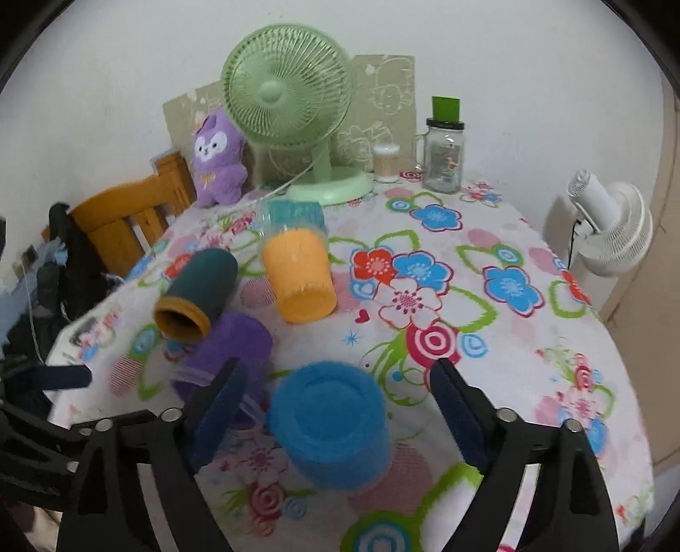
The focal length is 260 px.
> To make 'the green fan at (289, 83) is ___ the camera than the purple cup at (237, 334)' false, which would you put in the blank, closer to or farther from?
closer to
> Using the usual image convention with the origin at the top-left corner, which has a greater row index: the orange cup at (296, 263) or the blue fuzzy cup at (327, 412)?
the blue fuzzy cup
